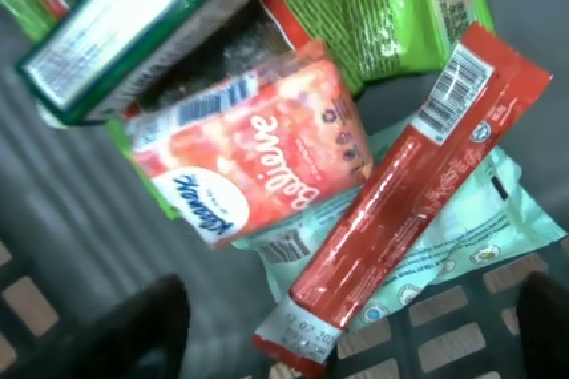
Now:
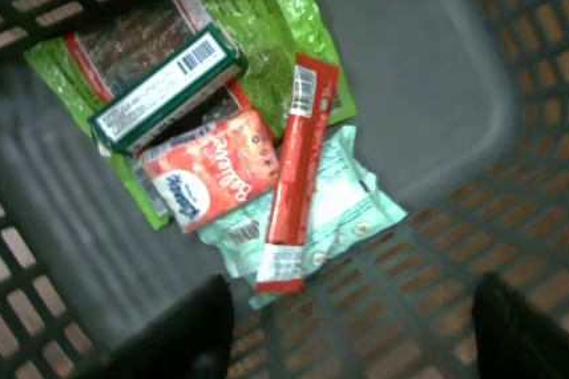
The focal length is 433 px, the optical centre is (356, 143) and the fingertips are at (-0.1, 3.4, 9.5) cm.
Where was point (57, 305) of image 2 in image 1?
[45, 315]
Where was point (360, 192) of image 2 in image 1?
[493, 201]
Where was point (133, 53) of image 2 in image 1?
out of view
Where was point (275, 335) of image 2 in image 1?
out of view
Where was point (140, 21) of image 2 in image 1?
out of view
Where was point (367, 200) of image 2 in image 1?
[503, 214]
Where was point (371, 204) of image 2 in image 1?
[508, 220]
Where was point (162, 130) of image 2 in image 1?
[147, 86]
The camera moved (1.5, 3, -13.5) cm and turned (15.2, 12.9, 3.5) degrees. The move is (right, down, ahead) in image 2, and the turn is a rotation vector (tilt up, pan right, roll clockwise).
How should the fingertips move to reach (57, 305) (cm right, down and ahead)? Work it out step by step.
Same point in image 1: (45, 315)
Lens distortion: small
With the camera's turn undone = (45, 315) rotated by (-15.2, -12.9, -3.5) degrees = (-205, 573)
Shift in y = 573 - 305 = 268 px
Pixels from centre = 573 - 143 = 430 px
Depth = (focal length * move down - pixels from centre * move ahead) / shift = (433 * 3 - 430 * (-13.5)) / 268 = (1299 - (-5805)) / 268 = 7104 / 268 = 26.5 cm
Right of the camera ≈ -18.6 cm
Down from the camera ≈ 10.0 cm
From the fingertips = (right, down, depth) - fingertips = (-18.6, 10.0, 26.5) - (-0.1, 3.4, 9.5) = (-18.5, 6.6, 17.0) cm
Between the fingers? no
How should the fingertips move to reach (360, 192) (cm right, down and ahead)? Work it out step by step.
Same point in image 1: (493, 201)
Lens distortion: small
With the camera's turn undone = (493, 201) rotated by (-15.2, -12.9, -3.5) degrees = (404, 314)
Shift in y = 314 - 192 = 122 px
Pixels from centre = 314 - 143 = 171 px
Depth = (focal length * move down - pixels from centre * move ahead) / shift = (433 * 3 - 171 * (-13.5)) / 122 = (1299 - (-2308.5)) / 122 = 3607.5 / 122 = 29.6 cm
Right of the camera = (x - centre x) * depth / focal length = (360 - 356) * 29.6 / 433 = 0.3 cm
Down from the camera = (y - centre y) * depth / focal length = (192 - 143) * 29.6 / 433 = 3.3 cm
From the fingertips = (right, down, depth) - fingertips = (0.3, 3.3, 29.6) - (-0.1, 3.4, 9.5) = (0.4, -0.1, 20.1) cm
Between the fingers? no
